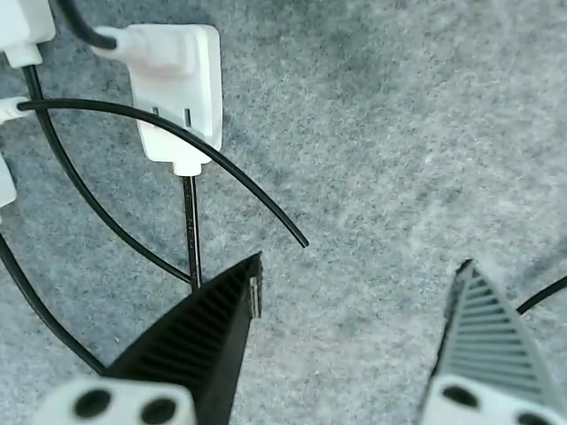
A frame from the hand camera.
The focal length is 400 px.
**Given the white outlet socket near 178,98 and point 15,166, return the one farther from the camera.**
The more distant is point 15,166.

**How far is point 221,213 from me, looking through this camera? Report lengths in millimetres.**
Estimated at 217 mm.

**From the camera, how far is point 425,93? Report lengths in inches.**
Around 7.3 in.

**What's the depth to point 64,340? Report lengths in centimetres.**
Point 64,340 sits about 24.7 cm away.

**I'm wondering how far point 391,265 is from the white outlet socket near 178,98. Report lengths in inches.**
Around 5.4 in, point to point.

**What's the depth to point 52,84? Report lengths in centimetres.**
The camera is 20.9 cm from point 52,84.

